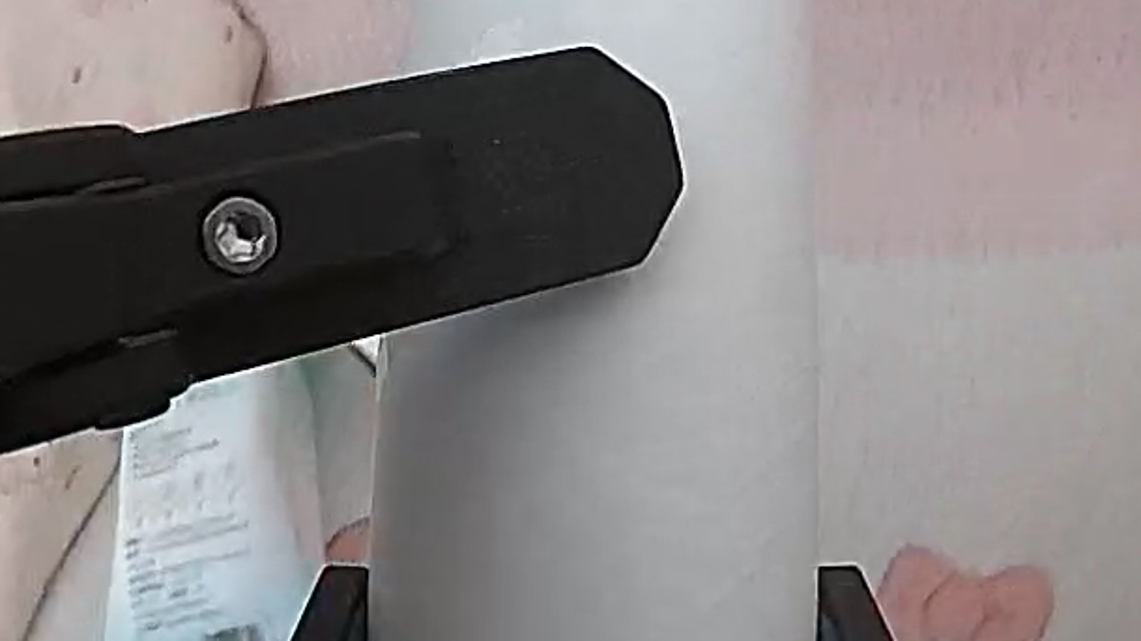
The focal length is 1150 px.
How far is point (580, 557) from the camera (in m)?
0.093
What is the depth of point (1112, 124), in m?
0.398
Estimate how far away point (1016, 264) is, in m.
0.384
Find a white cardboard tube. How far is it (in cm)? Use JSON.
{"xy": [597, 470], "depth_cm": 9.5}
